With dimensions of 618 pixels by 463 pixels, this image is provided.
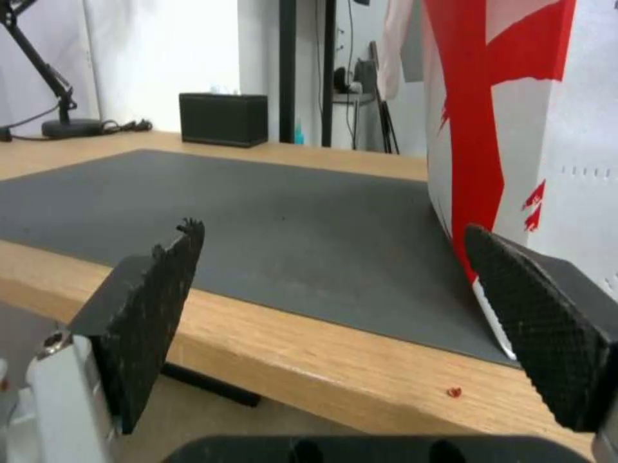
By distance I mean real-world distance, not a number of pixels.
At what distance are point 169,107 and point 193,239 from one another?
1.006 meters

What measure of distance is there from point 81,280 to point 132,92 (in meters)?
0.903

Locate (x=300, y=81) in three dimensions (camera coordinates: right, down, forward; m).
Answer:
(-0.044, -0.452, 1.291)

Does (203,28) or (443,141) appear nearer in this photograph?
(443,141)

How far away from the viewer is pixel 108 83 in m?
1.042

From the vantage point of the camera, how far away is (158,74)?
97.6cm

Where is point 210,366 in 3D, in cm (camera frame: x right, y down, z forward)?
(-7.7, 8.0, 24.2)

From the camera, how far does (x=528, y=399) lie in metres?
0.198

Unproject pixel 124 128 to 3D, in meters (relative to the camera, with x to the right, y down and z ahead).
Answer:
(-0.564, -0.226, 0.945)

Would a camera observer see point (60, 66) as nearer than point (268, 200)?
No

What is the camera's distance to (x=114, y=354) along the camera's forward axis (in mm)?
72

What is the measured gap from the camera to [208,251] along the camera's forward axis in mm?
333

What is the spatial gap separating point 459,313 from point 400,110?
288.3 cm

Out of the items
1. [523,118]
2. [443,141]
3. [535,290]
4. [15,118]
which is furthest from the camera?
[15,118]

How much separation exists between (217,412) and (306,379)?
1099 millimetres

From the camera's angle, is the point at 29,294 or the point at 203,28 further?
the point at 203,28

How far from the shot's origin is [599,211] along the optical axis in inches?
7.50

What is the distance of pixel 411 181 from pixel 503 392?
1.328ft

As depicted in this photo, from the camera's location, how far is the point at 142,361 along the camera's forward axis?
0.082 metres

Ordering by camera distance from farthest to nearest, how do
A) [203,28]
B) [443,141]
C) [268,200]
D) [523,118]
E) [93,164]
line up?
[203,28], [93,164], [268,200], [443,141], [523,118]

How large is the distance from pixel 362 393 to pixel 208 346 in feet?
0.386

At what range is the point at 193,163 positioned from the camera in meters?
0.650

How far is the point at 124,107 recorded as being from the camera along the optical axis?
104.7cm
